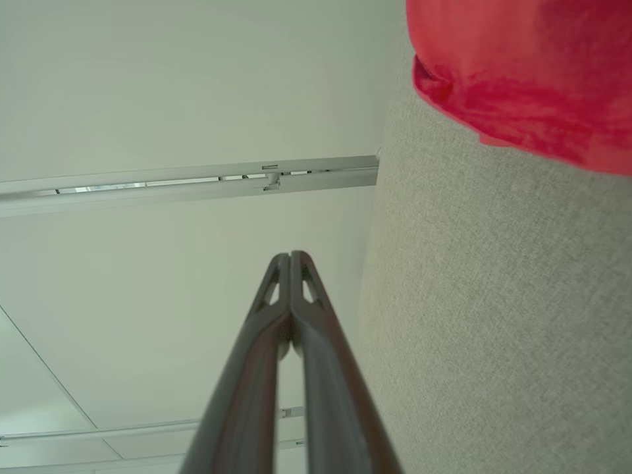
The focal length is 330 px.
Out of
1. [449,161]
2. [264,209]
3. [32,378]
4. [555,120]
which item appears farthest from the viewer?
[32,378]

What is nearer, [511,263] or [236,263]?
[511,263]

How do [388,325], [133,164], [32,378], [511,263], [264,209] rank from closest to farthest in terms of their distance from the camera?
[511,263] → [388,325] → [133,164] → [264,209] → [32,378]

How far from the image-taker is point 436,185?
0.273 metres

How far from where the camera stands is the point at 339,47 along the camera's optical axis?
1.972 ft

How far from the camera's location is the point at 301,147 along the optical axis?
2.306 ft

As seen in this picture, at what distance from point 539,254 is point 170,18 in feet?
2.070

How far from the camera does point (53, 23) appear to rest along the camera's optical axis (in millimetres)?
482

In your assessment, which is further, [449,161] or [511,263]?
[449,161]

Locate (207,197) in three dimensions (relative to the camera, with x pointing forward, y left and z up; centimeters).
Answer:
(71.5, 24.6, 9.1)

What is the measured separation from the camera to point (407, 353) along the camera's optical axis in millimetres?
336

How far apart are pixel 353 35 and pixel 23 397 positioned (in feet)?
4.840

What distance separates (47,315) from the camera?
0.819 meters

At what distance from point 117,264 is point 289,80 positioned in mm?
598

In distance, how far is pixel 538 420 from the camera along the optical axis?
0.185 m

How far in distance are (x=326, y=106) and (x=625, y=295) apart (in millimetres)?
605

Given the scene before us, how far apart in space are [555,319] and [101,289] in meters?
0.933

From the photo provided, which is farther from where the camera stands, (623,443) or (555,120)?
(623,443)

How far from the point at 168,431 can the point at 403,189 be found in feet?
4.676

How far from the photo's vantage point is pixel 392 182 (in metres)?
0.369

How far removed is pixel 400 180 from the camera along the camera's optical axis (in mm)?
345

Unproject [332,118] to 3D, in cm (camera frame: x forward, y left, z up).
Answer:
(67.7, -3.2, 24.6)

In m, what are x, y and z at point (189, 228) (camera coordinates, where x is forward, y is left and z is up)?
(0.753, 0.303, 0.021)
